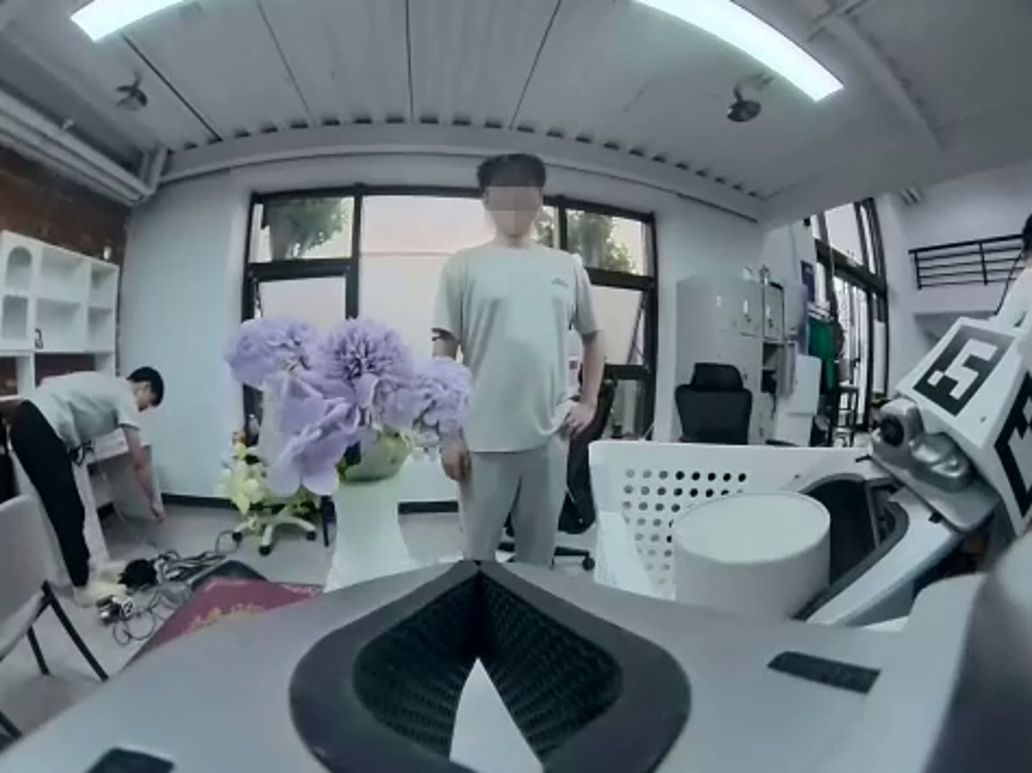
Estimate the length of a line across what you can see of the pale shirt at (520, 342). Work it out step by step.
True size ≈ 60.8 cm
Edges: (496, 244), (545, 440)
Size in the image = √((545 - 496)² + (440 - 244)²) = 202 px
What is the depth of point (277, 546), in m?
1.733
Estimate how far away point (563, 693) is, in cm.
7.0
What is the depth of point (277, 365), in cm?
16.5
